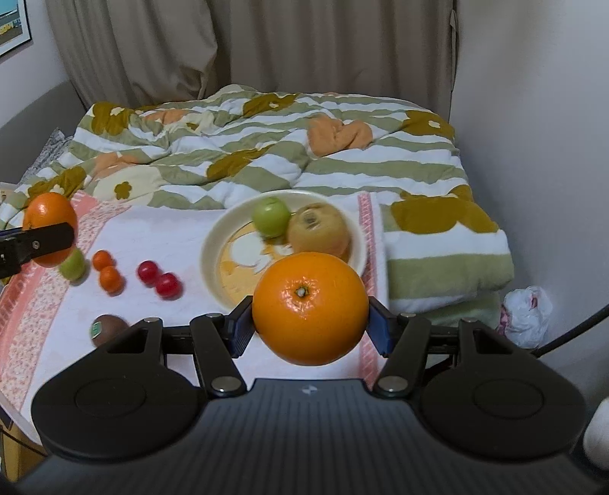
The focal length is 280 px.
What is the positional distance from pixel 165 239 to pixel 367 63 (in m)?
1.241

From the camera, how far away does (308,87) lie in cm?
130.2

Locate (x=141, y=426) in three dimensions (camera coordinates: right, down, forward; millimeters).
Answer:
(-32, 37, 38)

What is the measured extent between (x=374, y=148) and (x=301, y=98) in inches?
18.30

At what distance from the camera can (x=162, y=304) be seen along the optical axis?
1.040 ft

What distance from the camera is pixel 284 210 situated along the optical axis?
1.137 feet

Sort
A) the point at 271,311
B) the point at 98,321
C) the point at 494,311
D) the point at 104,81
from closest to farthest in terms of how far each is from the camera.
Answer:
the point at 271,311 < the point at 98,321 < the point at 494,311 < the point at 104,81

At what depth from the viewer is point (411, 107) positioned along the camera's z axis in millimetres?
1058

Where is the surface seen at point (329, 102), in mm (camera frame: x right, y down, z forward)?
(89, -549, 1095)

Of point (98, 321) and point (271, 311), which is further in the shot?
point (98, 321)

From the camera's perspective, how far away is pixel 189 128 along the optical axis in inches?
39.78

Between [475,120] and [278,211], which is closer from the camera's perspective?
[278,211]

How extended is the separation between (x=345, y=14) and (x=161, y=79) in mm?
953

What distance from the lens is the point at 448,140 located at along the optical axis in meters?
0.843

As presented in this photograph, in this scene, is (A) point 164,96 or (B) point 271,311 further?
(A) point 164,96

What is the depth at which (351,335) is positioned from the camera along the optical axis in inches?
4.35

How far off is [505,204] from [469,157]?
13.30 inches

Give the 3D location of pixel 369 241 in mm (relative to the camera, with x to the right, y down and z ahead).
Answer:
(78, 9, 360)

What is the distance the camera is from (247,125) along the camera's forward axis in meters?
0.978

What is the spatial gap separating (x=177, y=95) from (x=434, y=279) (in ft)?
4.754

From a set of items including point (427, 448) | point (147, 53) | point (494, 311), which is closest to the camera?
point (427, 448)

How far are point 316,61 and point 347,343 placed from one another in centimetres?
139.0

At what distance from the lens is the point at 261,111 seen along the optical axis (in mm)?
1089
